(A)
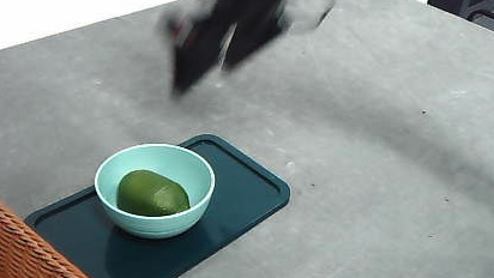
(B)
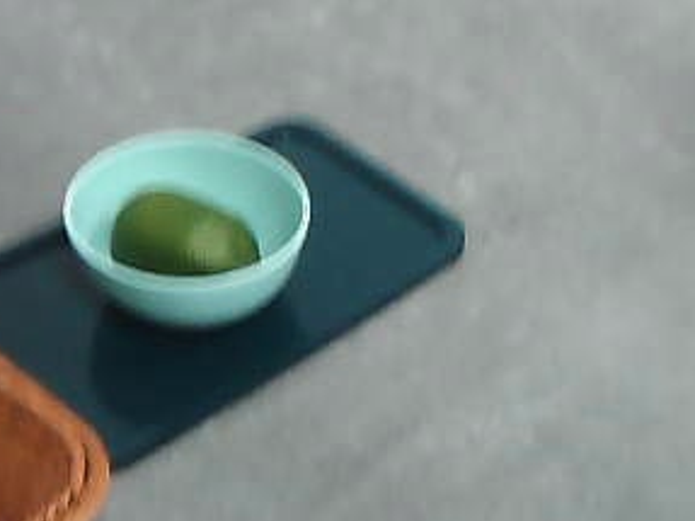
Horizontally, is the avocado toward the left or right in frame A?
Left
